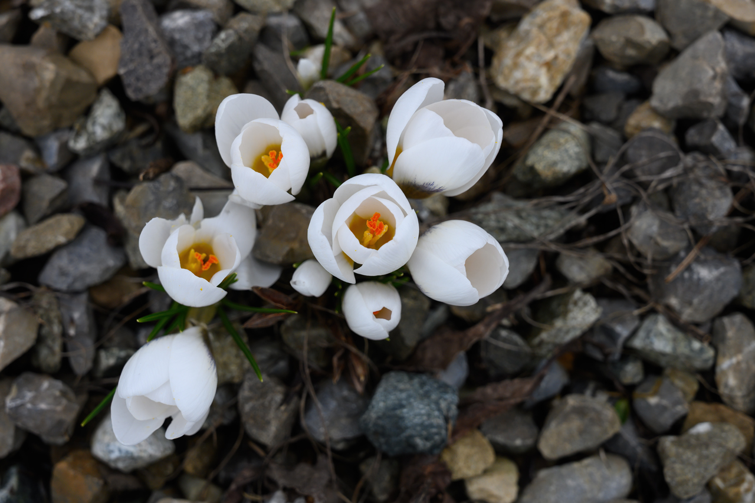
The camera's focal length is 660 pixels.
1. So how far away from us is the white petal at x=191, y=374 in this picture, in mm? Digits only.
218
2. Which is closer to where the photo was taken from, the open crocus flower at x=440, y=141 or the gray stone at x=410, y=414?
open crocus flower
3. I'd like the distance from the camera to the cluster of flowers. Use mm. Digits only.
214
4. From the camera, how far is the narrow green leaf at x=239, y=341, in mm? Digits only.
238
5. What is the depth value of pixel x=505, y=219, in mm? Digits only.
287
